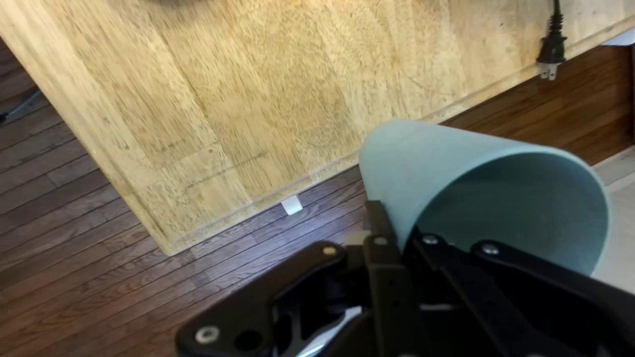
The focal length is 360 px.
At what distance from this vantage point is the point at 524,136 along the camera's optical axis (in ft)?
5.789

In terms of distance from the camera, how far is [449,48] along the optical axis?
37.3 cm

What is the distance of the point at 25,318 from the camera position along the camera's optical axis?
4.482 feet

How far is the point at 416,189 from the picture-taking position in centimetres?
13.7

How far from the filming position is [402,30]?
1.163ft

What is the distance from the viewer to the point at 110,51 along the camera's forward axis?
11.94 inches

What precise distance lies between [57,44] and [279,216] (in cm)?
123.8

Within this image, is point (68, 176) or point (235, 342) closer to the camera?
point (235, 342)

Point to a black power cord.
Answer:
(552, 36)

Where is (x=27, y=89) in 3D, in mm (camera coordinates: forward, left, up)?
(1109, 891, 279)

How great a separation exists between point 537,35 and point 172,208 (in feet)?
1.389

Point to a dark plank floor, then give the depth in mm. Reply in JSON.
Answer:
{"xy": [80, 238], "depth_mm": 1312}

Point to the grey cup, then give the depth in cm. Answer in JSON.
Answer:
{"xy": [486, 199], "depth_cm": 19.3}

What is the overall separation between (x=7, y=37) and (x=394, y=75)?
330 mm

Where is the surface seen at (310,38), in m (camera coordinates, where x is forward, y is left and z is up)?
(0.337, 0.008, 0.131)

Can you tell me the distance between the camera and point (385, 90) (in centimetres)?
37.2

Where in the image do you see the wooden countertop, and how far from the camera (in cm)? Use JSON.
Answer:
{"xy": [259, 99], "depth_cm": 34.6}

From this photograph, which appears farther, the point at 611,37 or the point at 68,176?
the point at 68,176

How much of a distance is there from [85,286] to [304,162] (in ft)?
4.565

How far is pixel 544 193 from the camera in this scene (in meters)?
0.162

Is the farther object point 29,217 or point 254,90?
point 29,217
